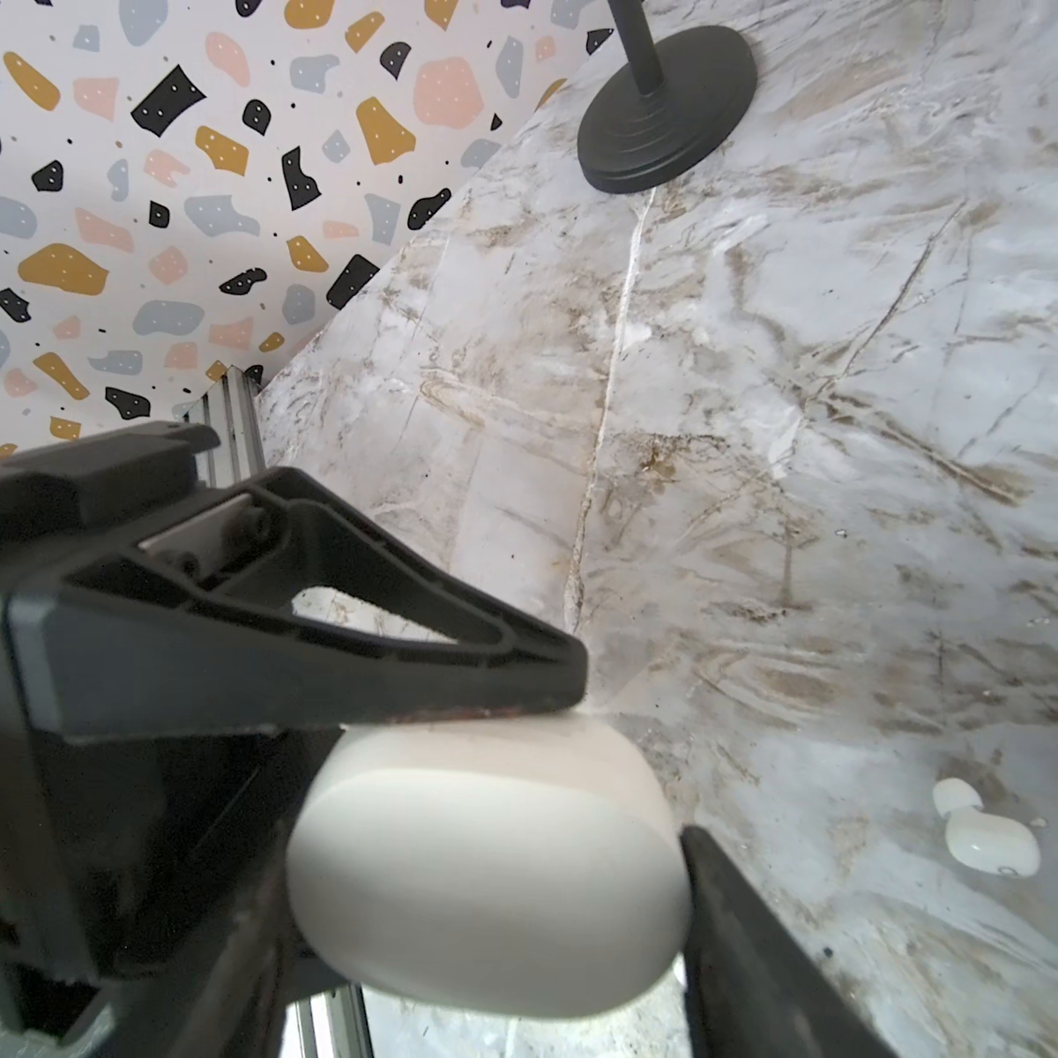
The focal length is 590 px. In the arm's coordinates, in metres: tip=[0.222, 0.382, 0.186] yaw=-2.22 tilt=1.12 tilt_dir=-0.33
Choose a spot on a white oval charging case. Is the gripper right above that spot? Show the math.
White oval charging case: pixel (488, 871)
Spot straight below the gripper: (480, 861)
Gap right in the image ≈ 0.008 m
Gap up in the image ≈ -0.003 m
Image right, in the arm's axes = (cos(yaw), sin(yaw)) = (cos(-2.22), sin(-2.22)) = (-0.605, -0.797)
Image up, in the arm's axes = (-sin(yaw), cos(yaw)) = (0.797, -0.605)
Move = gap right · image right + gap up · image up = 0.008 · (-0.605, -0.797) + (-0.003) · (0.797, -0.605) = (-0.007, -0.005) m
Goal = tip + move = (0.222, 0.382) + (-0.007, -0.005) = (0.215, 0.377) m
Length of the move = √((-0.007)² + (-0.005)²) = 0.009 m
Lined up (within 0.02 m)? 0.009 < 0.02, so yes
